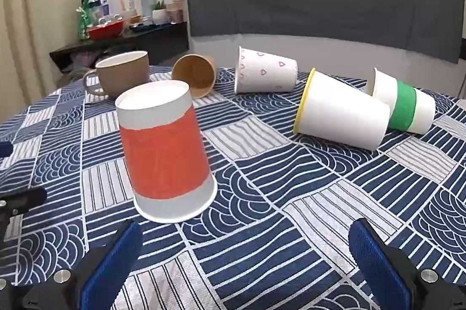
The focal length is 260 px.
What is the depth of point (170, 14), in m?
1.000
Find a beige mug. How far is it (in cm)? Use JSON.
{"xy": [122, 71], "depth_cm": 38.3}
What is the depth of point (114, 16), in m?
1.027
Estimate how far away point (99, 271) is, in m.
0.068
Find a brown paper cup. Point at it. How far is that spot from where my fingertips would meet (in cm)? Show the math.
Where the fingertips would meet: pixel (244, 220), depth ≈ 12.9 cm
Brown paper cup: pixel (197, 70), depth ≈ 40.2 cm
Ahead = object depth − fingertip depth = 40.2 − 12.9 = 27.3 cm
Right of the fingertips ≈ -7.3 cm
Down from the fingertips ≈ -16.5 cm
Total distance = √(ahead² + right² + down²) = √(27.3² + (-7.3)² + (-16.5)²) = 32.7 cm
